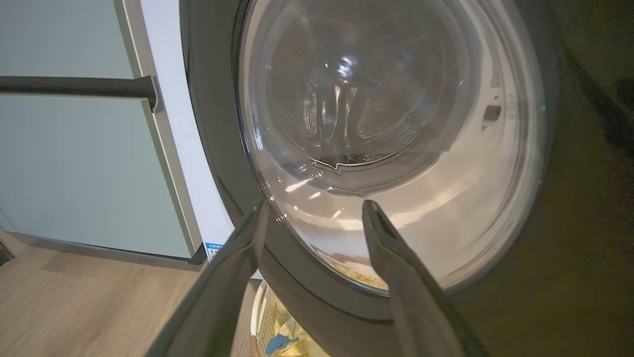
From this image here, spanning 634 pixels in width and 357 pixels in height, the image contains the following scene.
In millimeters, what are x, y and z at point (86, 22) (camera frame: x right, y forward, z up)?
(-301, 302, 200)

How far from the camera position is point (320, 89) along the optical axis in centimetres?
34.7

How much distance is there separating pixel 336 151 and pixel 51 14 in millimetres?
440

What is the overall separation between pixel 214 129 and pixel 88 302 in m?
0.598

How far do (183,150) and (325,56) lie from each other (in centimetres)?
27.5

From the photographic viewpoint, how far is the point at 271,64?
0.326 m

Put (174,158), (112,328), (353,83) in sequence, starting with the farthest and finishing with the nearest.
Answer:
(112,328) > (174,158) > (353,83)

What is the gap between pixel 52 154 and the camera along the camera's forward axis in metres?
0.430

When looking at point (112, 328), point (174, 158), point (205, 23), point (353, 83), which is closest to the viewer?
point (205, 23)

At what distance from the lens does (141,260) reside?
669 millimetres

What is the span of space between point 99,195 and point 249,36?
0.456 m

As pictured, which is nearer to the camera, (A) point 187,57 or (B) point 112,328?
(A) point 187,57

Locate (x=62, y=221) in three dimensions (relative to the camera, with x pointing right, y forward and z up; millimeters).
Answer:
(-588, 539, -112)

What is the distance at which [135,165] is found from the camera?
42.9cm

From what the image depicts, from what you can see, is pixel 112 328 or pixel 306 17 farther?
pixel 112 328

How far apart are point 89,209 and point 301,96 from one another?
0.524m

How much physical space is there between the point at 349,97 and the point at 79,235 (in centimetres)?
70.3

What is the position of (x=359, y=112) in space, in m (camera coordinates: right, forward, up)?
(0.067, 0.362, 0.090)

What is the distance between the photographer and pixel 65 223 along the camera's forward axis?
0.544 metres

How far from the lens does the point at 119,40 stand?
0.314 meters

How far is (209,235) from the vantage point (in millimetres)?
516

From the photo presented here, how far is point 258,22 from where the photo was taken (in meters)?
0.283

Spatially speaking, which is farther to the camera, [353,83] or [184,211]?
[184,211]
